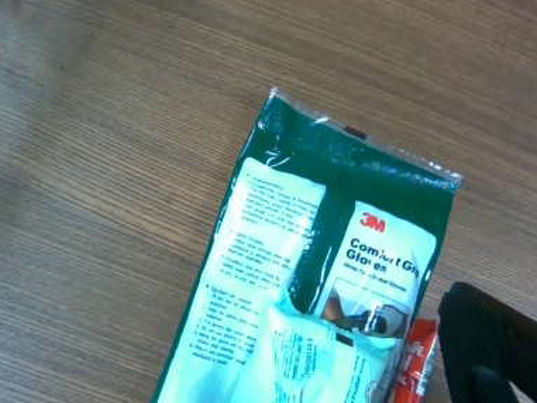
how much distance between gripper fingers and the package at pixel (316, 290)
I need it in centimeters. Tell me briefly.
I estimate 18.8 cm.

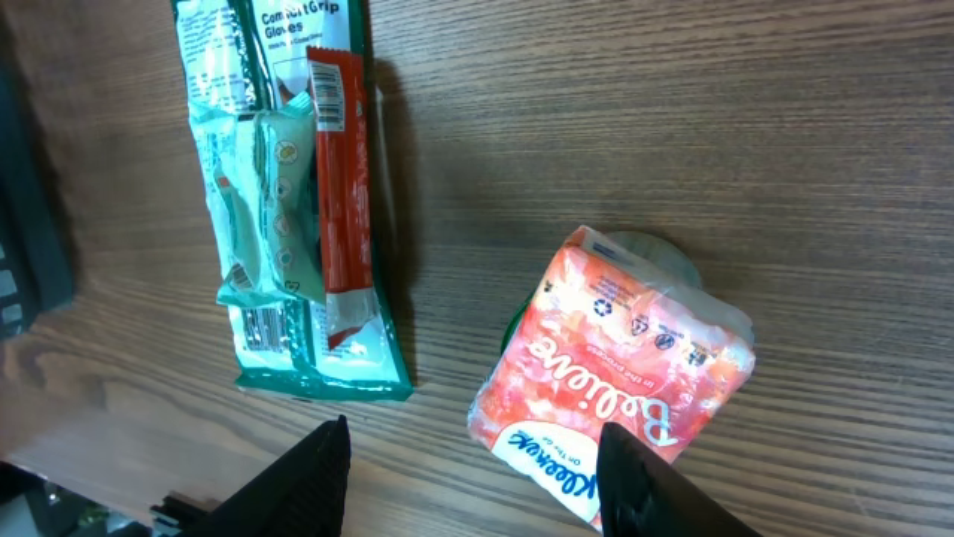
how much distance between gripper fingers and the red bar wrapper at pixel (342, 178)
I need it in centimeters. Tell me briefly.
I estimate 18.4 cm.

